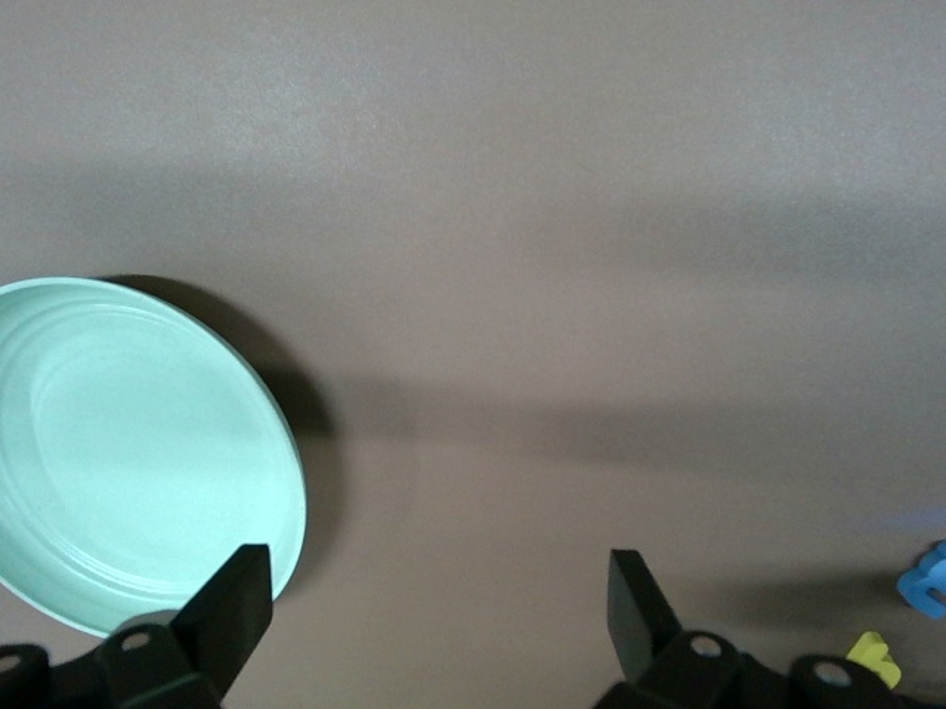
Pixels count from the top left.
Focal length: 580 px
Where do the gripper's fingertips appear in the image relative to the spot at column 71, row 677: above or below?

above

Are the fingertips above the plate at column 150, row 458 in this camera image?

no

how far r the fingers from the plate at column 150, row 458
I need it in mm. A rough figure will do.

about 210mm

